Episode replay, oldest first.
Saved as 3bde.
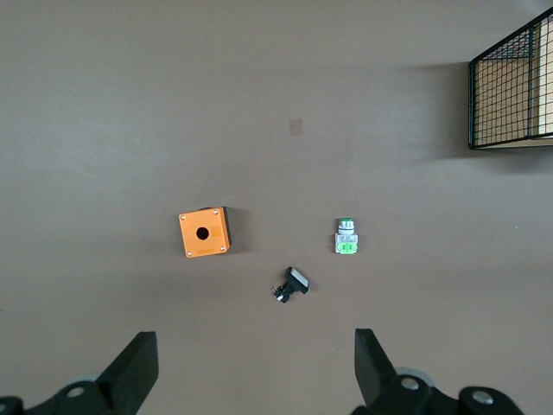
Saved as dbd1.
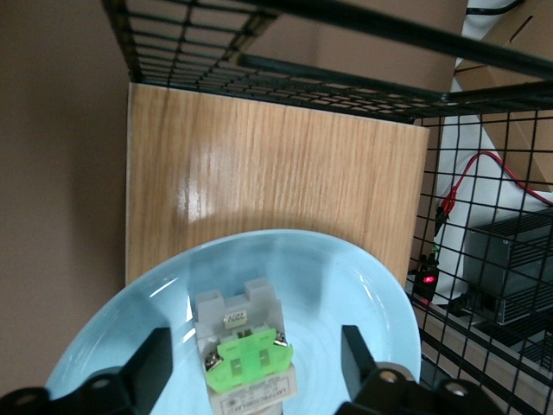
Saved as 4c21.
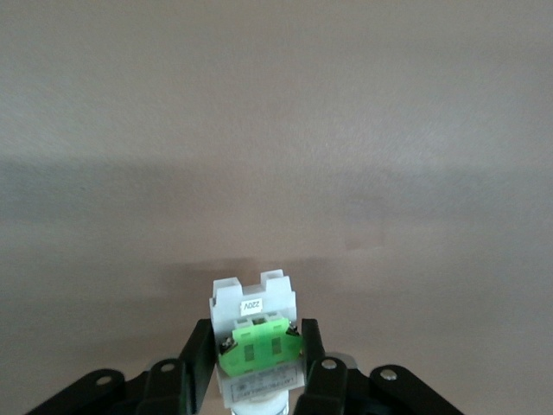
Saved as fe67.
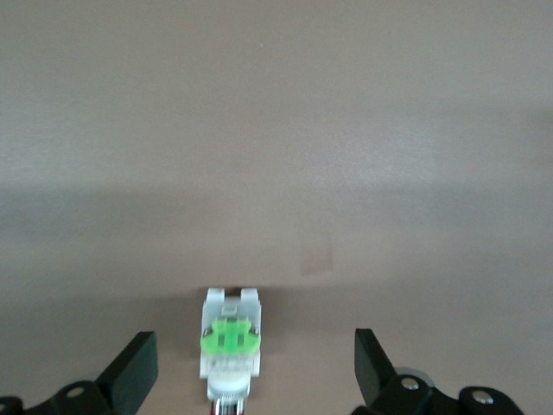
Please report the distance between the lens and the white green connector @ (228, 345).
approximately 20.5 cm
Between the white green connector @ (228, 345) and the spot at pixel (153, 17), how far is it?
approximately 20.8 cm
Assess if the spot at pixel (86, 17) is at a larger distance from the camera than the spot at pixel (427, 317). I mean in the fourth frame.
no
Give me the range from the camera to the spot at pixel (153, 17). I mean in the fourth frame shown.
approximately 20.6 cm
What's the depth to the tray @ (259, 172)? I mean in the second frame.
approximately 15.6 cm
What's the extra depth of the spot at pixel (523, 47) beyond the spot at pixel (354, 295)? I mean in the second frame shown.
approximately 18.0 cm
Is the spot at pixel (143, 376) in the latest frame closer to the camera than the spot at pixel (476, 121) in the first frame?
yes
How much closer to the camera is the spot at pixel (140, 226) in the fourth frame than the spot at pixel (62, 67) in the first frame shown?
39.6 cm
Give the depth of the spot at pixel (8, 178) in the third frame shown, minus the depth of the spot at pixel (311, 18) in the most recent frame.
-5.6 cm
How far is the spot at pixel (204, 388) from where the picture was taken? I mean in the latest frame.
approximately 22.9 cm
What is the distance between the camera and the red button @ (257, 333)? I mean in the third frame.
approximately 13.9 cm
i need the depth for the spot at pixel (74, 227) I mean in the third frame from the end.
approximately 27.5 cm
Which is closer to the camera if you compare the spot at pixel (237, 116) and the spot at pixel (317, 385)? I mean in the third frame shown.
the spot at pixel (317, 385)
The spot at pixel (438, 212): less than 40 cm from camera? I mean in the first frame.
no
